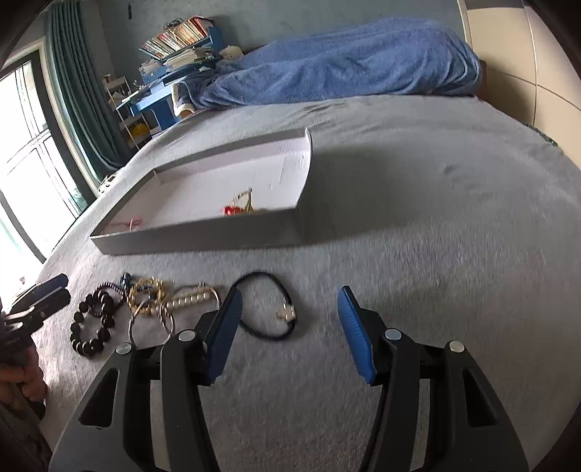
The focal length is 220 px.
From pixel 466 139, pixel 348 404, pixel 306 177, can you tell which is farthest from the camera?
pixel 466 139

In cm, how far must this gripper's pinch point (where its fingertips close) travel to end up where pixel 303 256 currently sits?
4.6

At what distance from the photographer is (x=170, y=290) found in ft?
0.555

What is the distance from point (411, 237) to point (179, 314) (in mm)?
188

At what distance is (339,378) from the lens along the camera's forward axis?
0.320 feet

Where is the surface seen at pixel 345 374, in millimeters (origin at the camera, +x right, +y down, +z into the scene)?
(30, 71, 99)

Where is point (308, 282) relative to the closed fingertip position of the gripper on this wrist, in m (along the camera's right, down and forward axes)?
(0.013, -0.006, 0.020)

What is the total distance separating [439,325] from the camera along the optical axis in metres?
0.101

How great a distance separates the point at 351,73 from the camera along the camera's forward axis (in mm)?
643

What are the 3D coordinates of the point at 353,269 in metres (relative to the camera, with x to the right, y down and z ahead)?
(0.045, 0.021, 0.147)

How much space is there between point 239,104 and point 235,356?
0.988 m

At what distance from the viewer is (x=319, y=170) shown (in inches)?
10.36

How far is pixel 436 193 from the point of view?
0.184 m

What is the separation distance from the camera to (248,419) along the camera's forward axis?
8.8 centimetres

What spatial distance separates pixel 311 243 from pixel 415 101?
0.627 metres

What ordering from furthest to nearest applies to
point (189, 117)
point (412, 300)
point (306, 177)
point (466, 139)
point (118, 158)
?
point (118, 158)
point (189, 117)
point (466, 139)
point (306, 177)
point (412, 300)

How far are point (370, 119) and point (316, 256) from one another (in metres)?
0.368

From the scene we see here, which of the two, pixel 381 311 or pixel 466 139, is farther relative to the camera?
pixel 466 139

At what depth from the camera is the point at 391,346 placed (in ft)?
0.221

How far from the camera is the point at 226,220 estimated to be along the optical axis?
0.534ft

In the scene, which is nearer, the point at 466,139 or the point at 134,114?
the point at 466,139

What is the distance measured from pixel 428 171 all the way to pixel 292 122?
33.6 cm

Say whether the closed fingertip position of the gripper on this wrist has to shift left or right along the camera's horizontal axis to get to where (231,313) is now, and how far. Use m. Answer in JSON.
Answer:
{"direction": "left", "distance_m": 0.027}

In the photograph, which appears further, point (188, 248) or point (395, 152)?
point (395, 152)

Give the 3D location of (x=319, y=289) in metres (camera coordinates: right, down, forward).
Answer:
(0.021, 0.034, 0.142)

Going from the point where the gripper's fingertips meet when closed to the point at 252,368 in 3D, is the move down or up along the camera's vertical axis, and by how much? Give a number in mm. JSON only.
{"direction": "down", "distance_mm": 38}

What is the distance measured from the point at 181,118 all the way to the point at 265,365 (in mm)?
1157
